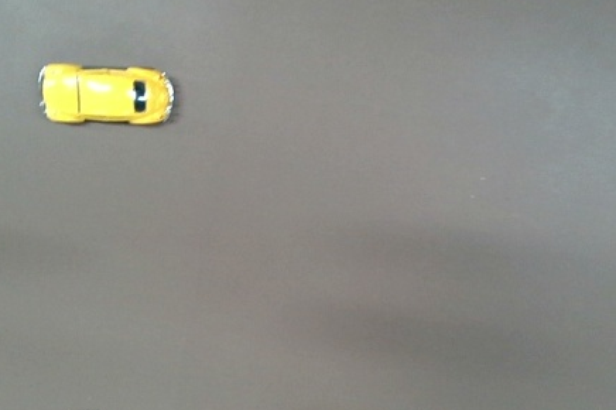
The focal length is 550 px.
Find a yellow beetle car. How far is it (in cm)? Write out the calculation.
Location: (134, 95)
Edge pixels: (39, 92), (172, 95)
Apparent size = √((172 − 39)² + (95 − 92)²) = 133 px
Actual size ≈ 10.9 cm
Distance = focal length × actual size / apparent size = 550 × 10.9 / 133 = 45.1 cm
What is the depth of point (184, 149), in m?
0.489
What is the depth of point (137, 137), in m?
0.486
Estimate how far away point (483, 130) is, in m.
0.497
